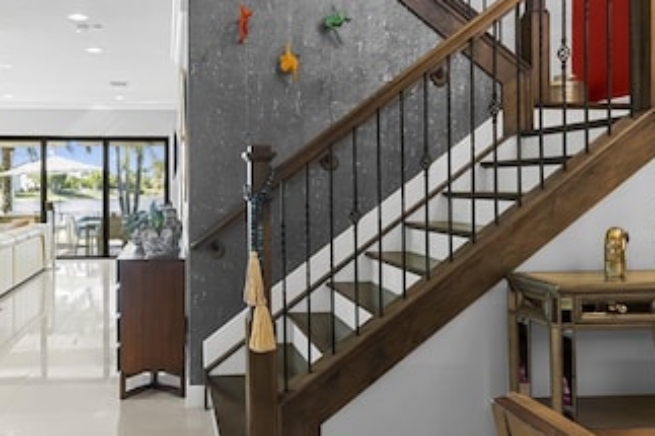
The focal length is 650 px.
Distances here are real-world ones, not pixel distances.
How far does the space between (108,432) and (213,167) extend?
1639 mm

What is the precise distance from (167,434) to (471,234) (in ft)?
6.28

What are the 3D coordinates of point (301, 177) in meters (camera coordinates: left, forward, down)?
(0.18, 4.15, -0.26)

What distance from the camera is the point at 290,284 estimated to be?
13.7 ft

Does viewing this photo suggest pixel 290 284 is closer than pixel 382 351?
No

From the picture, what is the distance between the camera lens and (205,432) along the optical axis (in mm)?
3576

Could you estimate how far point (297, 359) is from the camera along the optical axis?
3.33 meters

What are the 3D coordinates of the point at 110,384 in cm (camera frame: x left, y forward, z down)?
(149, 435, 115)

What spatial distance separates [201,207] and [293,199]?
0.59 metres

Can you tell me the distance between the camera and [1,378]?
14.3 ft

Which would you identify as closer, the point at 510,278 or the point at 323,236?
the point at 510,278

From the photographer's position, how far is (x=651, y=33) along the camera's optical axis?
3.08 m

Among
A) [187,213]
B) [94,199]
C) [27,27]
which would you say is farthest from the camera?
[94,199]

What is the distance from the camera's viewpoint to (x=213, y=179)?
3928 millimetres

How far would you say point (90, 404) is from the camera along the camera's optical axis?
3928mm

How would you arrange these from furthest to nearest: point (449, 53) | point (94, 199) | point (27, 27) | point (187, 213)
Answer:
point (94, 199) > point (27, 27) > point (187, 213) > point (449, 53)

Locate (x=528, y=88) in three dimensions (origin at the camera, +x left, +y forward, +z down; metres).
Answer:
(-1.22, 4.36, -0.82)

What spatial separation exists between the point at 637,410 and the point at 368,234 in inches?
69.6

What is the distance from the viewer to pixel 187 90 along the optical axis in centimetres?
389

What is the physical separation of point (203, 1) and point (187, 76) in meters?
0.46

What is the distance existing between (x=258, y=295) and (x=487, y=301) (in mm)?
998

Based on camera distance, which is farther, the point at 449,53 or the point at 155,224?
the point at 155,224

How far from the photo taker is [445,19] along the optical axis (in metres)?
4.31
